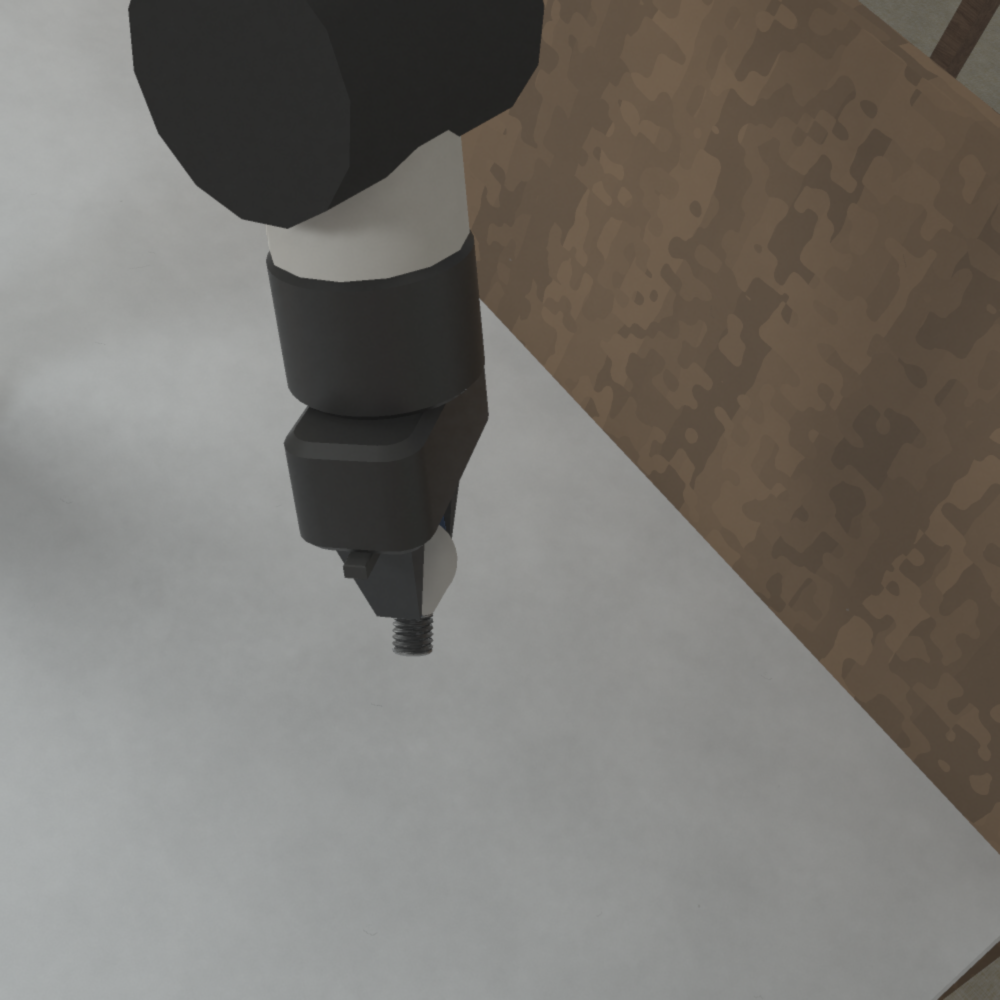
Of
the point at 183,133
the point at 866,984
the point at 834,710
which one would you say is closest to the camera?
the point at 183,133

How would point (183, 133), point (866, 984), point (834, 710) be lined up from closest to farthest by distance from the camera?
point (183, 133) < point (866, 984) < point (834, 710)

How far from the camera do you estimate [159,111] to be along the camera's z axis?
1.505ft

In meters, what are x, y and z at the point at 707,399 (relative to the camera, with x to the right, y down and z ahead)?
(0.131, -0.063, 0.898)

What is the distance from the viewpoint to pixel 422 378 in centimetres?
49.3

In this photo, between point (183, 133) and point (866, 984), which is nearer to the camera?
point (183, 133)

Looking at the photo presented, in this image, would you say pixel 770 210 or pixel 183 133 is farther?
pixel 770 210

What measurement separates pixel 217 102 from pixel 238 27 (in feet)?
0.095

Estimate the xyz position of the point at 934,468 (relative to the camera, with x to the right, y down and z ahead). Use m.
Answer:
(0.238, -0.017, 0.783)

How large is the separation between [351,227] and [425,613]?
0.175 metres

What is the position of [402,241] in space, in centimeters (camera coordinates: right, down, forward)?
(-3.2, -8.5, 46.8)

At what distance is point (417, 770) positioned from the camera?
2.540 feet

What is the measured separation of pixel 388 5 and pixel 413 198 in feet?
0.216

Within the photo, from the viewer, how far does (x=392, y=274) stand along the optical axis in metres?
0.472

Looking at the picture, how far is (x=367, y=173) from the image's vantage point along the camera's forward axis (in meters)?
0.438

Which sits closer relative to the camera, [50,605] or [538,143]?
[50,605]

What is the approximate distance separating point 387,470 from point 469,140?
1.818ft

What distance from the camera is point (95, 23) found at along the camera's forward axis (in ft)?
3.692

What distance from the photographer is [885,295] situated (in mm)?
768

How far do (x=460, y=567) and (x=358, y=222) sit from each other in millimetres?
433

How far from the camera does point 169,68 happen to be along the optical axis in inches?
17.53

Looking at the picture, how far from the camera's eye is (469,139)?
985 mm

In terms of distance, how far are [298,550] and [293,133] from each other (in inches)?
17.59
